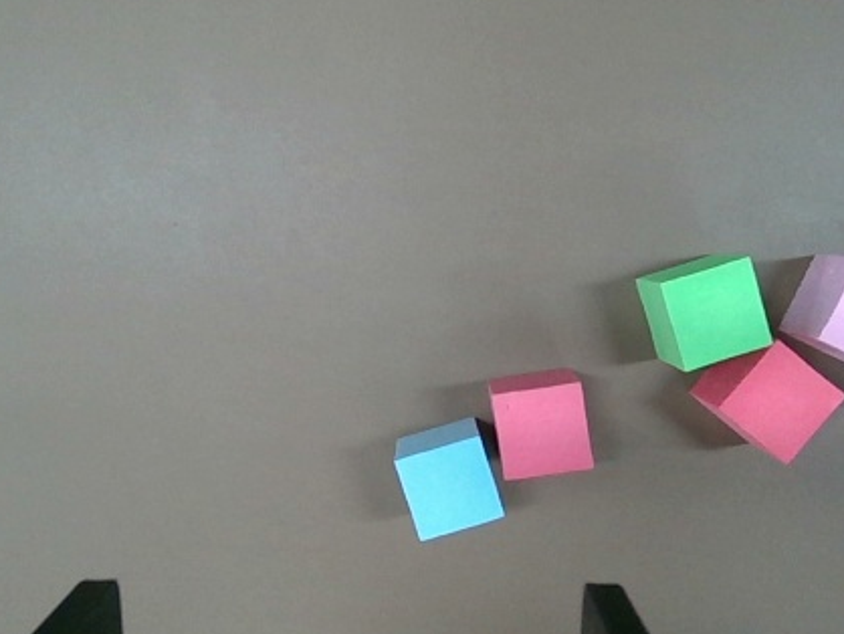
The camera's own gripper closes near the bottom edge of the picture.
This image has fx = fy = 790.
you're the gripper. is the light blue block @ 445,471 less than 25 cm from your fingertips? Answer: No.
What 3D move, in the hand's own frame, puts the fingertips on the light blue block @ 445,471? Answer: Right 4.0 cm, then down 6.2 cm, then forward 35.8 cm.
